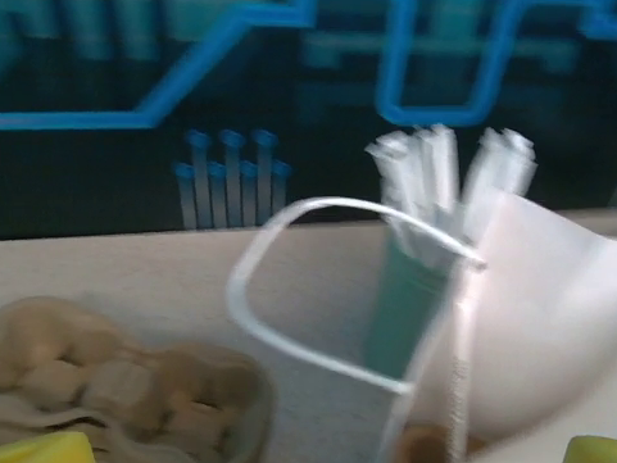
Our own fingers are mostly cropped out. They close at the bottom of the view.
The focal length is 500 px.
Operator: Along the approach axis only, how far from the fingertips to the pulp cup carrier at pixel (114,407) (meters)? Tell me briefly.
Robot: Close to 0.190 m.
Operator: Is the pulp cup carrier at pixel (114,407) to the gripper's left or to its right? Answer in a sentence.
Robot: I'm going with left.
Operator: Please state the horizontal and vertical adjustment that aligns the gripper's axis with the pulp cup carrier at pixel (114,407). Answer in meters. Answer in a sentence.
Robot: The gripper should go 0.144 m left and 0.159 m down.
